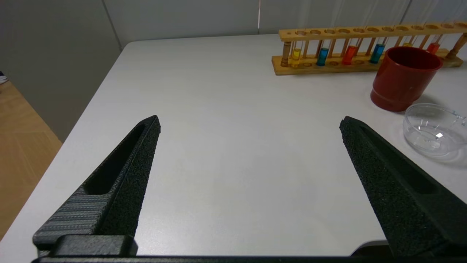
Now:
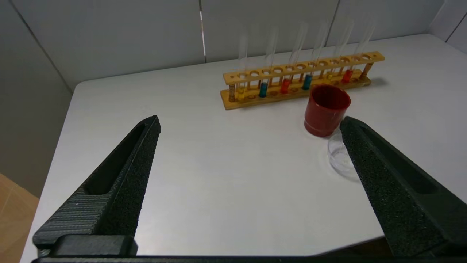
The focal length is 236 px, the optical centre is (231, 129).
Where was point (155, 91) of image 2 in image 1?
[203, 53]
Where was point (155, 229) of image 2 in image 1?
[181, 177]
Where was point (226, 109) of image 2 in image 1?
[277, 74]
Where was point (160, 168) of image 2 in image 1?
[196, 119]
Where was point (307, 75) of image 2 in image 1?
[377, 45]
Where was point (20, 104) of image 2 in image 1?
[76, 59]
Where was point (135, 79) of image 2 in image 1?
[184, 41]
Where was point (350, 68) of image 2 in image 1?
[436, 41]
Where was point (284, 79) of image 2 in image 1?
[348, 46]
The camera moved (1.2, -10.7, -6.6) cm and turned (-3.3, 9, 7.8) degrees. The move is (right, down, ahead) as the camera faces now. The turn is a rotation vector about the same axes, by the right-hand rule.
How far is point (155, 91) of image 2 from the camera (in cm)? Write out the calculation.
Same point in image 1: (203, 53)
Lens distortion: small
Without the rotation = (203, 53) rotated by (3.3, -9, -7.8) degrees = (152, 42)
Disparity in y = 42 - 91 = -49 px
Pixels from centre = 42 - 129 = -87 px
Depth = (focal length * move down - pixels from centre * move ahead) / disparity = (236 * (-10.7) - (-87) * (-6.6)) / (-49) = (-2525.2 - 574.2) / (-49) = -3099.4 / (-49) = 63.3 cm
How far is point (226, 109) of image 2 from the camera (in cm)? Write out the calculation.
Same point in image 1: (277, 74)
Lens distortion: small
Without the rotation = (277, 74) rotated by (3.3, -9, -7.8) degrees = (231, 57)
Disparity in y = 57 - 109 = -52 px
Pixels from centre = 57 - 129 = -72 px
Depth = (focal length * move down - pixels from centre * move ahead) / disparity = (236 * (-10.7) - (-72) * (-6.6)) / (-52) = (-2525.2 - 475.2) / (-52) = -3000.4 / (-52) = 57.7 cm
